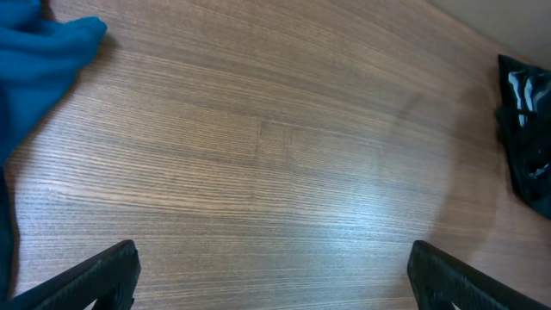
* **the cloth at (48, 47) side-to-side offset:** 16 cm left
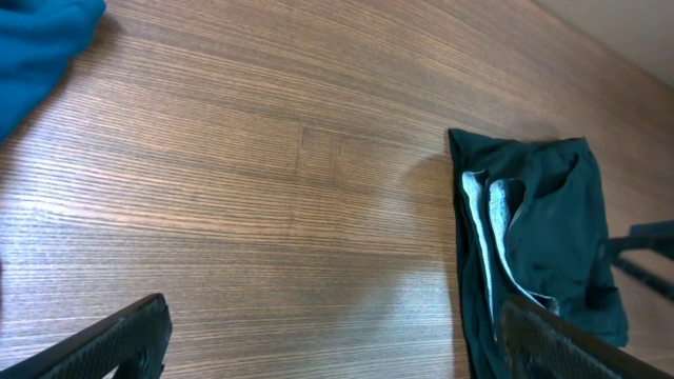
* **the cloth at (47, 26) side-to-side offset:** 16 cm left
